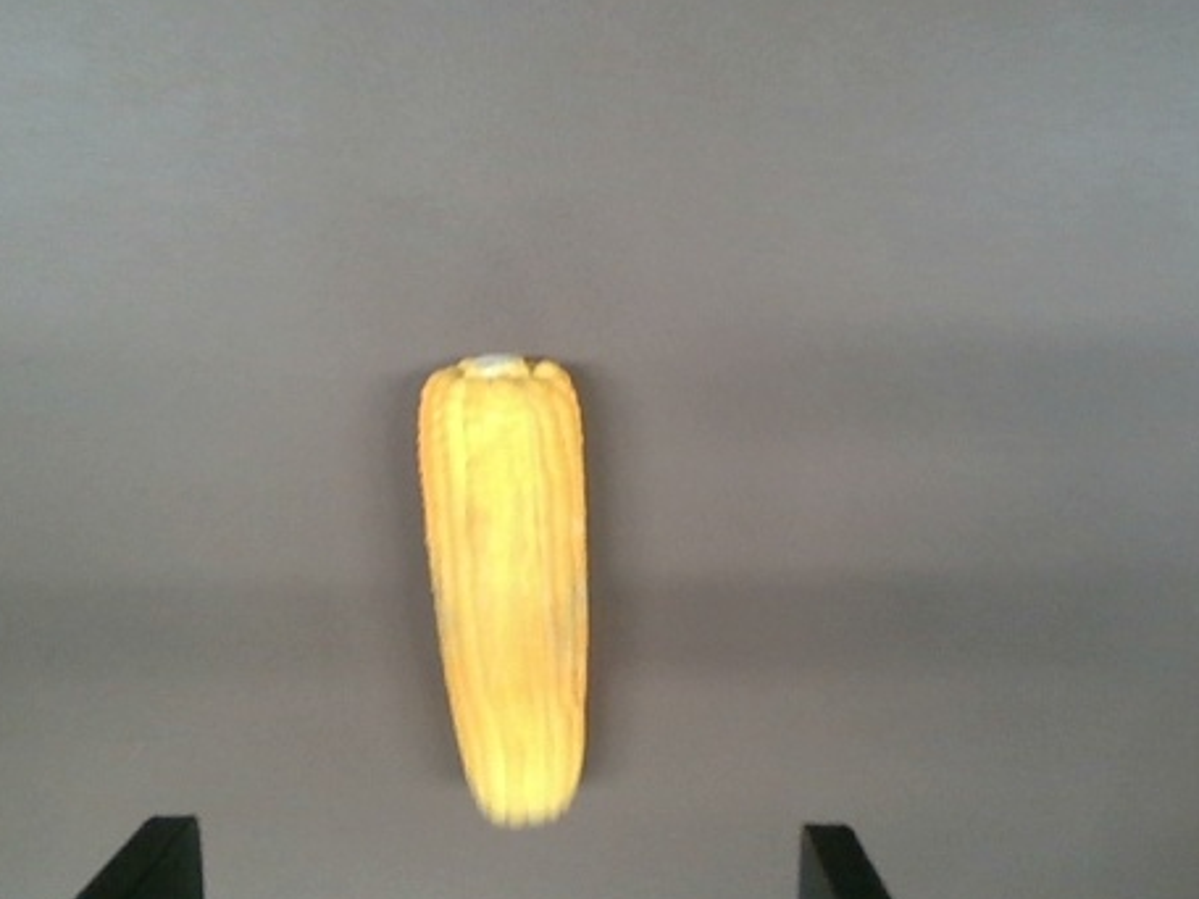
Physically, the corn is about 15.8 cm in length.
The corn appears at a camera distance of 31.1 cm.
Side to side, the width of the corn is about 4.9 cm.
